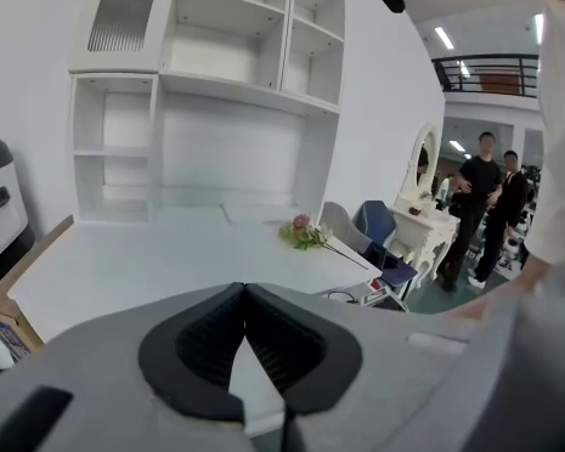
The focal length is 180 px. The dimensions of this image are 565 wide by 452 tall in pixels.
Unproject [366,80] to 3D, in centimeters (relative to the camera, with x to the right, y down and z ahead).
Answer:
(58.2, -88.2, 93.2)

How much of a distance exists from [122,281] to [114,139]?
61.9cm

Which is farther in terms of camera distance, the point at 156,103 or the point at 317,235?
the point at 317,235

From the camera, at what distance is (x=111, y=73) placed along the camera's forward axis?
0.259 meters

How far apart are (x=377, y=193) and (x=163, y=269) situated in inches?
60.32

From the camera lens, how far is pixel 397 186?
5.172 ft

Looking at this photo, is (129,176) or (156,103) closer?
(156,103)

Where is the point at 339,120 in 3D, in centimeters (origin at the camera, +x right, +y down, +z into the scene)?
(25.6, -42.9, 69.5)

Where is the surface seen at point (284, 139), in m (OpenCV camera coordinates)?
(0.024, -0.440, 0.875)

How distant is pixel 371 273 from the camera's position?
599 mm

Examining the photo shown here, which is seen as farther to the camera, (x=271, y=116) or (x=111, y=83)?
(x=271, y=116)

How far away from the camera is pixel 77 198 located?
14.46 inches

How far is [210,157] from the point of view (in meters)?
0.744

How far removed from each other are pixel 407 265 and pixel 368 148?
0.942 m

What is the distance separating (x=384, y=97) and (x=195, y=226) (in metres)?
1.457

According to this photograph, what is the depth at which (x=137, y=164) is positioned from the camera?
0.597m

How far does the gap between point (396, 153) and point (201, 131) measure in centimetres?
149.4

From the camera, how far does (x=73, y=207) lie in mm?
370

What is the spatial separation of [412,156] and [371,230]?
0.883 m

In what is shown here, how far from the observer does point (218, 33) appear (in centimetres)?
48.8

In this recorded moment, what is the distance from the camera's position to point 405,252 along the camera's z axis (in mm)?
1730

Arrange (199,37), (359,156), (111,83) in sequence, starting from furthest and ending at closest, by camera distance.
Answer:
(359,156) → (199,37) → (111,83)

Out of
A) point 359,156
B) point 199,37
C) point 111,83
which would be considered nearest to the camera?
point 111,83
